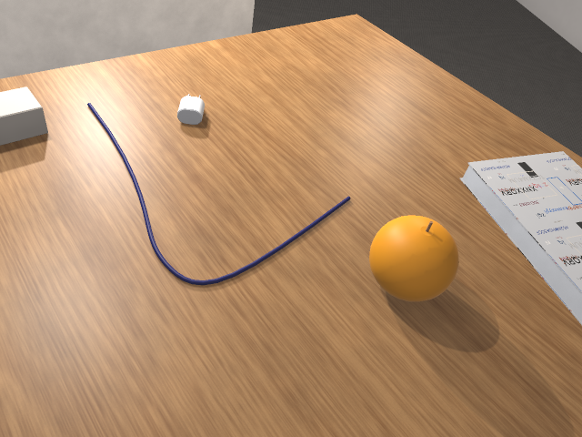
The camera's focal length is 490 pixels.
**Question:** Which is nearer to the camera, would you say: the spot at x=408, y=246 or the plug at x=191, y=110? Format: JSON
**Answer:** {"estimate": "spot at x=408, y=246"}

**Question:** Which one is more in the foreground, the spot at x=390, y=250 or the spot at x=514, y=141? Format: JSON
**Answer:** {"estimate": "spot at x=390, y=250"}

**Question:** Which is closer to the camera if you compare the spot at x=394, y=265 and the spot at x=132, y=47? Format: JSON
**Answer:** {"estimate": "spot at x=394, y=265"}

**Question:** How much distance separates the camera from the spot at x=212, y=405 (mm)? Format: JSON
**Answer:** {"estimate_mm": 338}

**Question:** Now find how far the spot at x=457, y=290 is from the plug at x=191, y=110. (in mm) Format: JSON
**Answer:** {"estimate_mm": 334}

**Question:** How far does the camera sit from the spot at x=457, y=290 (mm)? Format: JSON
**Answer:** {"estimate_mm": 445}

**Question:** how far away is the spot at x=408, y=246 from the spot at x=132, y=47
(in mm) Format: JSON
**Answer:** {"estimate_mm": 808}

